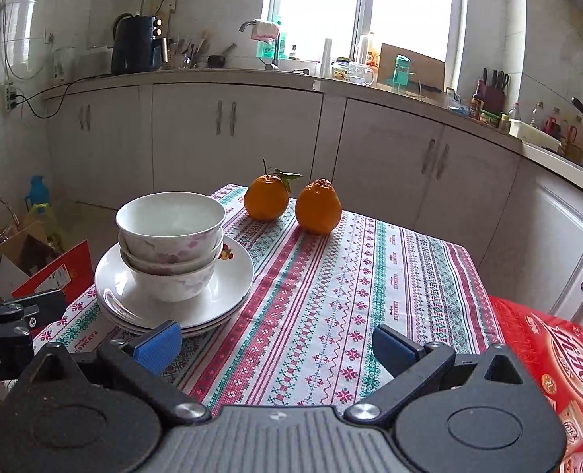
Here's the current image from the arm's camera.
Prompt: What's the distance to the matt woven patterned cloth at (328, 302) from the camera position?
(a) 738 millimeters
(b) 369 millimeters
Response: (b)

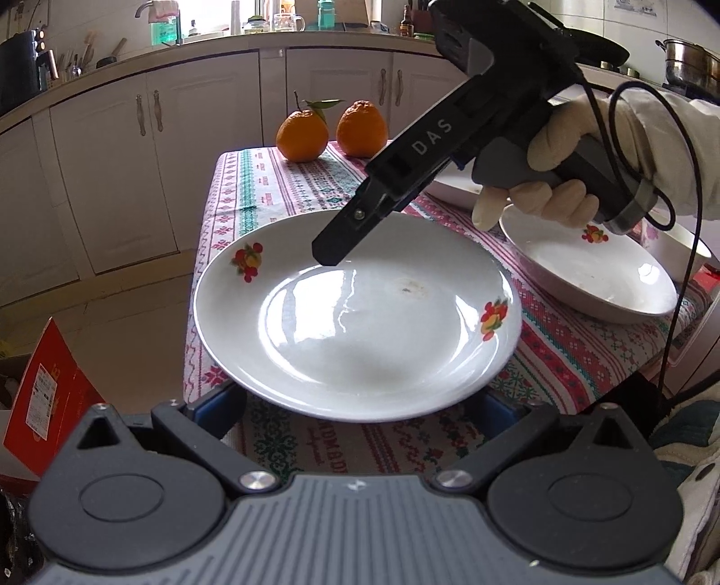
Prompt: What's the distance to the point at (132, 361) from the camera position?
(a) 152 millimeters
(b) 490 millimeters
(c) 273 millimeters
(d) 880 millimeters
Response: (d)

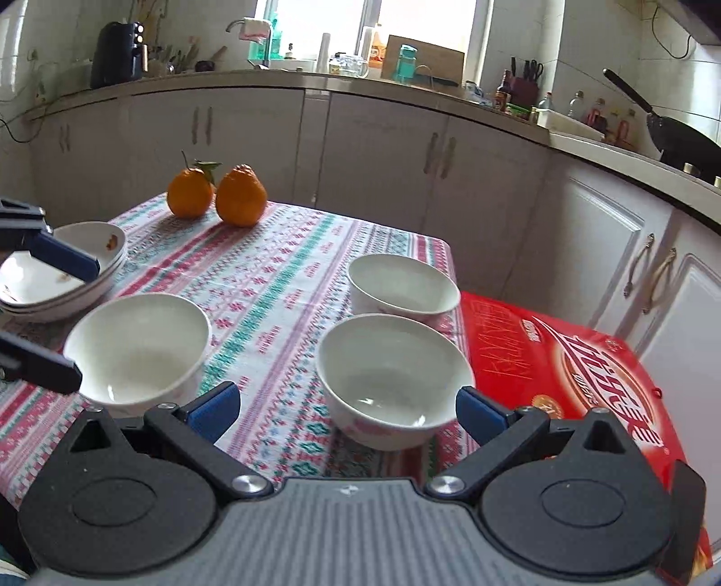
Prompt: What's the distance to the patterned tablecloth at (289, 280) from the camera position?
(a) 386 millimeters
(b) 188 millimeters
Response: (a)

